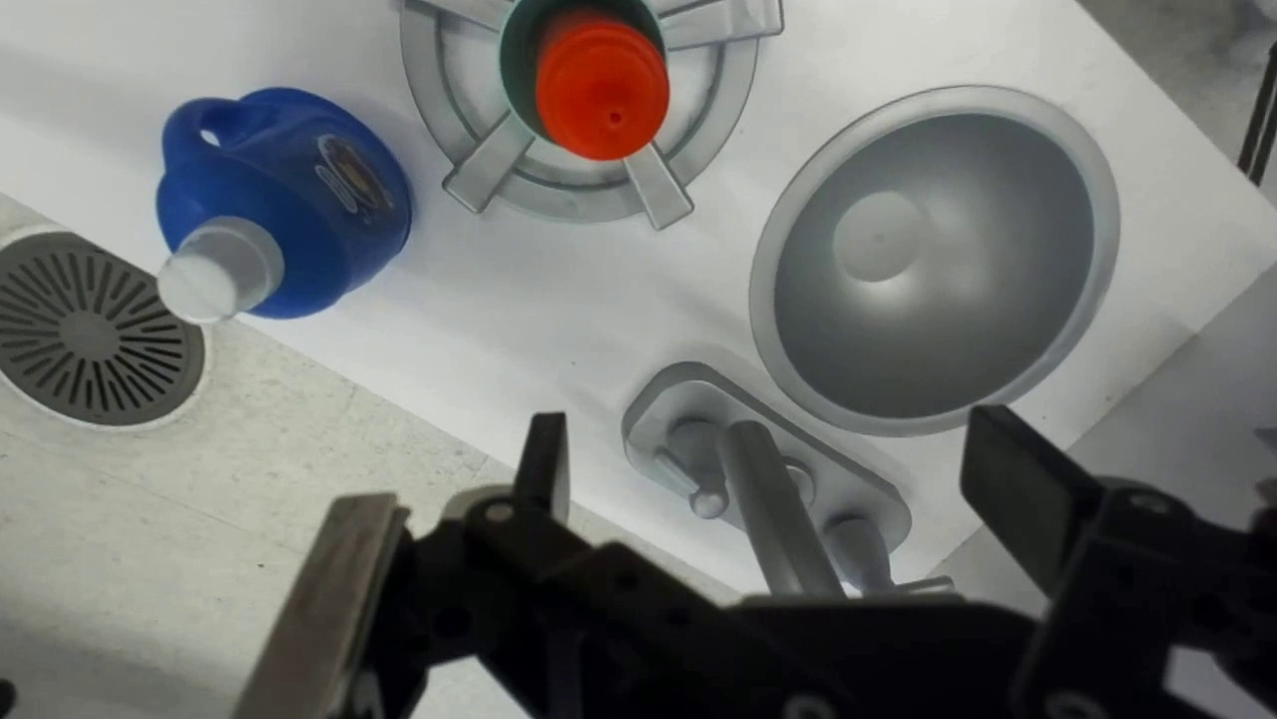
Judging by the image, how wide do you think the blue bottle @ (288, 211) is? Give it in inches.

3.7 in

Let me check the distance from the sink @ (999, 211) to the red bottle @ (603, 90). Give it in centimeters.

21.5 cm

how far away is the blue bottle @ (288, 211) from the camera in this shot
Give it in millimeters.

231 mm

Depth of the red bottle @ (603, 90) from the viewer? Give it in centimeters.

21.6 cm

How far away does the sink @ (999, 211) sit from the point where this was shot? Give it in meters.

0.338 m

